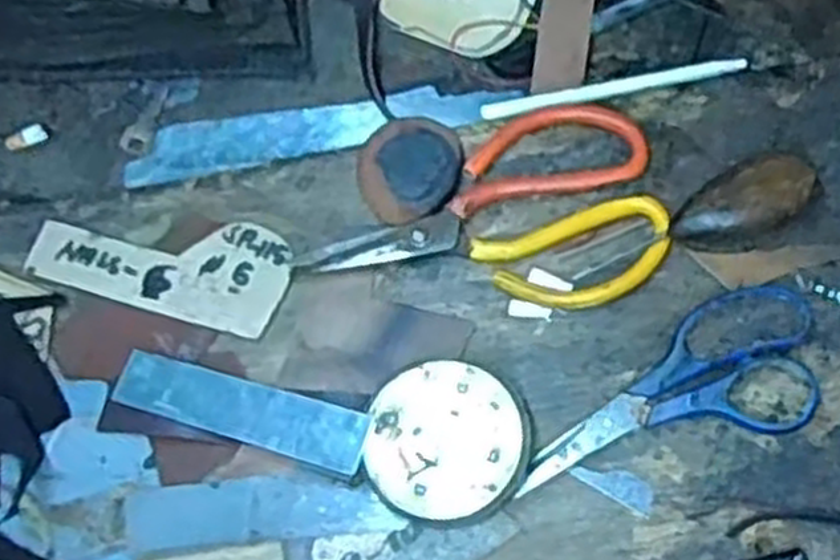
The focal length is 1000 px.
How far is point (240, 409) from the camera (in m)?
0.466
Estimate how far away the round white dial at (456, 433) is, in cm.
46.6
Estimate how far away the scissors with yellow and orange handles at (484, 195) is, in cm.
50.1
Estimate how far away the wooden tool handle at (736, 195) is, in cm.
49.0
